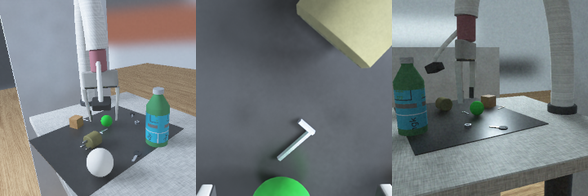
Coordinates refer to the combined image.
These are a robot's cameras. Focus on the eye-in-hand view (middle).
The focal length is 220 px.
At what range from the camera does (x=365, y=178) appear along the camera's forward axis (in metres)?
0.167

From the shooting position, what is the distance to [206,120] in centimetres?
14.2

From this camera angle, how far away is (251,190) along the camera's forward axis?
16.7 cm

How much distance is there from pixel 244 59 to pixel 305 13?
2.09 inches

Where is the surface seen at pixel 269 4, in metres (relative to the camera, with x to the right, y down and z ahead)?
(-0.013, -0.051, 0.118)

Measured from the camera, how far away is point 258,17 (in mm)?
120

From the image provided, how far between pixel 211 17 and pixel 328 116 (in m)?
0.093

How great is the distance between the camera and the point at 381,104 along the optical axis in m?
0.144

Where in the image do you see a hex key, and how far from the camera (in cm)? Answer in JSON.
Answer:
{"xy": [299, 140], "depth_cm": 14.8}

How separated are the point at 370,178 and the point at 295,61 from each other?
105mm

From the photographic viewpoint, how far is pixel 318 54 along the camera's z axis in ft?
0.425

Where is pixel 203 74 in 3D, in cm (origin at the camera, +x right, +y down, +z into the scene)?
(-5.5, -1.4, 13.0)

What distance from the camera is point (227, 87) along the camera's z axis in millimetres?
134

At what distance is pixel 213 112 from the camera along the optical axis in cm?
14.0

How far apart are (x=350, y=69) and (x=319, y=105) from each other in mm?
29
